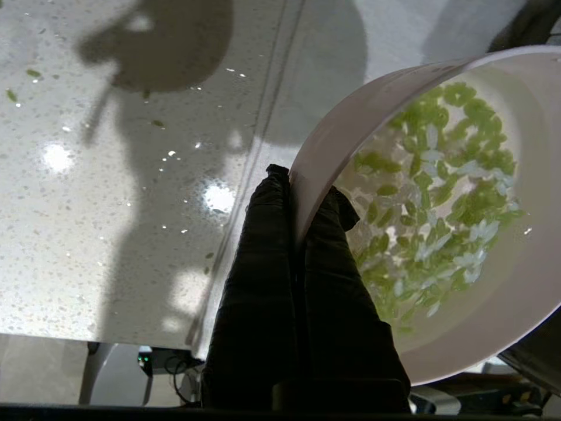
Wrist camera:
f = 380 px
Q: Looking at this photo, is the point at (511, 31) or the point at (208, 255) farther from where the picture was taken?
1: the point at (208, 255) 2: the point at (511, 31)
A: 2: the point at (511, 31)
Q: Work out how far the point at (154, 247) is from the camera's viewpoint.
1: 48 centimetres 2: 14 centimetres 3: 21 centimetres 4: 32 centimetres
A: 4: 32 centimetres
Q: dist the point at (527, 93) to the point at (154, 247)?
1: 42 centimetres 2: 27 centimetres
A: 2: 27 centimetres
